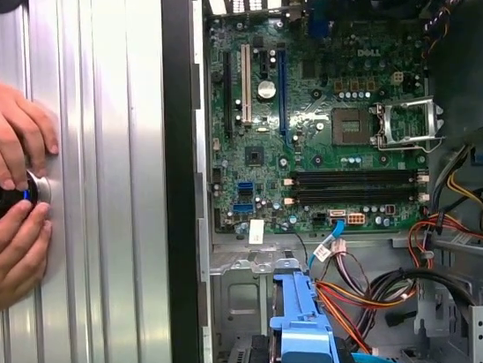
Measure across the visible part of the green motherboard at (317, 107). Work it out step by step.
True span ≈ 22.9 cm
Endpoints: (316, 28), (319, 231)
Span in the image = √((319 − 316)² + (231 − 28)²) = 203 px
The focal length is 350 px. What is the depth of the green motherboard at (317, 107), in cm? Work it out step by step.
Distance from the camera = focal length × true span / span in the image = 350 × 22.9 / 203 = 39.5 cm
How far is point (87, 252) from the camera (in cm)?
41.1
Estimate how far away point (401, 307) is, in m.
0.41
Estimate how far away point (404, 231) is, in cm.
40.8
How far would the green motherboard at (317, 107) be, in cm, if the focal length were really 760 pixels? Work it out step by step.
Distance from the camera = focal length × true span / span in the image = 760 × 22.9 / 203 = 85.7 cm
